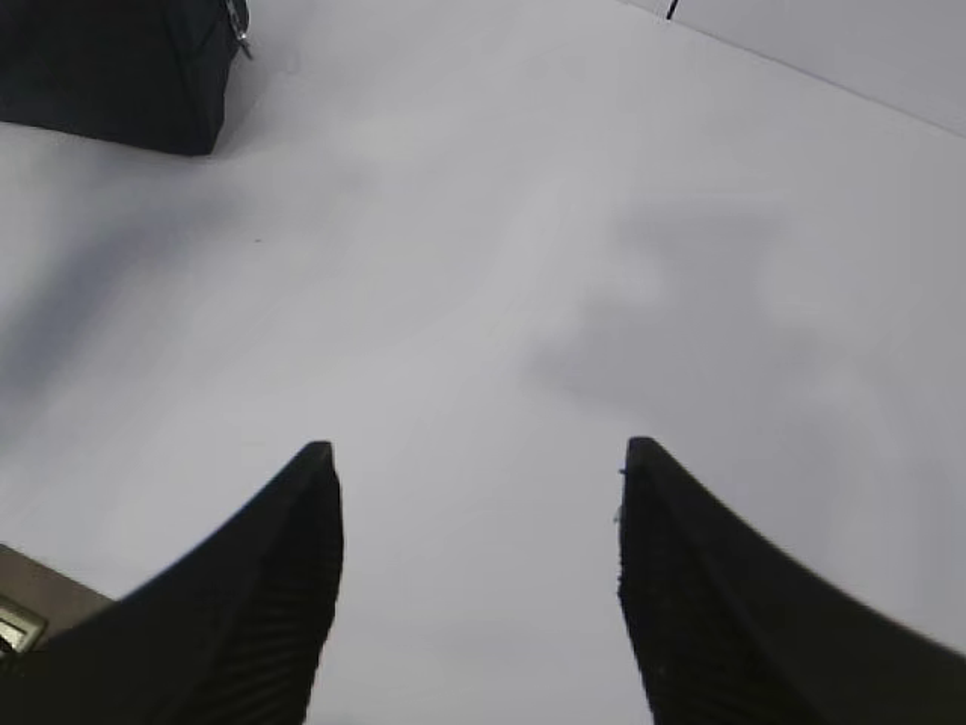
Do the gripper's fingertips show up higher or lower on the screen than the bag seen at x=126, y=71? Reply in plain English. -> In the image, the gripper's fingertips appear lower than the bag seen at x=126, y=71.
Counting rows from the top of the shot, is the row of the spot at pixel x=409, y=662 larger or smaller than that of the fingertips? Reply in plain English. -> The row number is larger for the spot at pixel x=409, y=662.
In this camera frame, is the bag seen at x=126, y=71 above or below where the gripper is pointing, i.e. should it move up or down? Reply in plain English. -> Up in the wrist-cam view.
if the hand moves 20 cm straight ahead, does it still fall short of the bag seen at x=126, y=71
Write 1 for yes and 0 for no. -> 1
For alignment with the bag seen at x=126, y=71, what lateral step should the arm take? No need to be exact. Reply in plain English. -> About 20 cm left, I think.
